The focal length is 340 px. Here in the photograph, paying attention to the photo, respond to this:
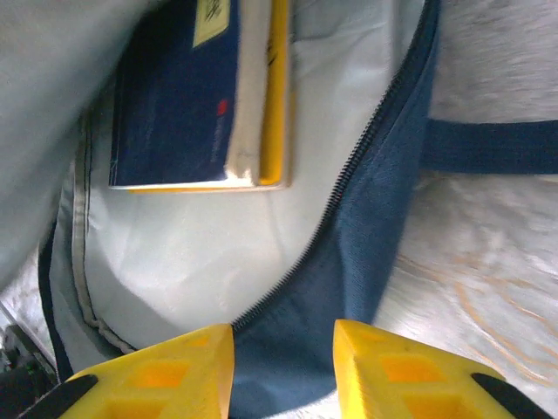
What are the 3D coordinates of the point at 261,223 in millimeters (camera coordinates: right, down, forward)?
(-13, 10, 227)

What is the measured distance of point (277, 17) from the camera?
187mm

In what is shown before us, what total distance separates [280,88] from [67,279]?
0.283 m

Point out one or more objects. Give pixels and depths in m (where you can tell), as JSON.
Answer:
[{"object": "dark navy paperback", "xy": [170, 105]}, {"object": "bright yellow paperback", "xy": [278, 78], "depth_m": 0.184}]

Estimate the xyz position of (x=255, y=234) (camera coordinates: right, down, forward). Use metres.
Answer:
(-0.017, 0.017, 0.229)

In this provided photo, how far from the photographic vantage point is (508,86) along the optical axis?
0.518 feet

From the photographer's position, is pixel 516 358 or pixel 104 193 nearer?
pixel 516 358

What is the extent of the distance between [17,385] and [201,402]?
44.9 cm

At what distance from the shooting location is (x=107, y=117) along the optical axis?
0.314 meters

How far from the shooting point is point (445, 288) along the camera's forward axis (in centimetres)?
16.7

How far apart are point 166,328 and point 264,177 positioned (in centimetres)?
16.9

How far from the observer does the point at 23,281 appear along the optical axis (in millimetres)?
431

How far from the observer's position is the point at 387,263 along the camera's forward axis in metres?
0.167

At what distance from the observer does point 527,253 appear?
0.150m

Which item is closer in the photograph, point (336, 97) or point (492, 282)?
point (492, 282)

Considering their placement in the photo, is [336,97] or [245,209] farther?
[245,209]

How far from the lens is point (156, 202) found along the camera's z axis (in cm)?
29.0

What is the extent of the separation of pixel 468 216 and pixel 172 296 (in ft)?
0.720
